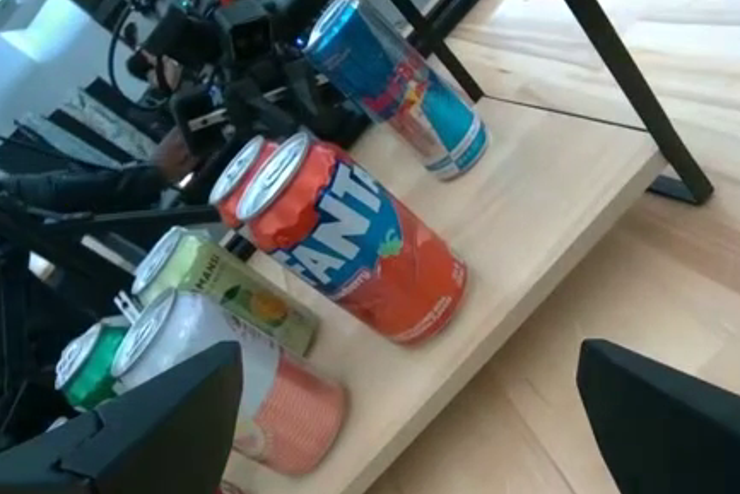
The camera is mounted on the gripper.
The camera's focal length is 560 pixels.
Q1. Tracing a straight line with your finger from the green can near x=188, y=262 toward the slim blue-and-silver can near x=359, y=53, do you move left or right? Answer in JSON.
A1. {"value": "right"}

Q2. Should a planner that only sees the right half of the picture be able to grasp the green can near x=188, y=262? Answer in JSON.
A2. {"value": "no"}

